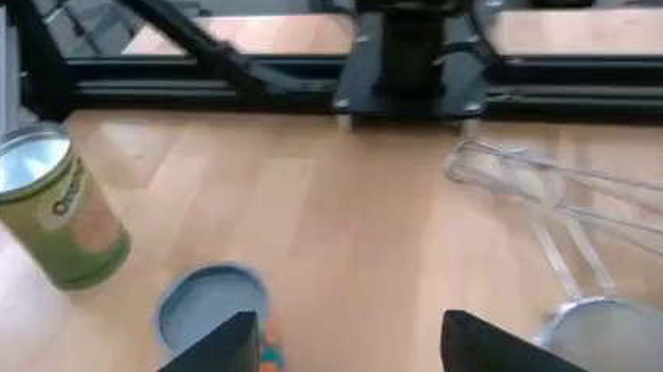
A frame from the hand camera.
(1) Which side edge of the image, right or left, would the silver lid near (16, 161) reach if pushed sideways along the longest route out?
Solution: right
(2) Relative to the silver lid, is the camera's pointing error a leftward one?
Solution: no
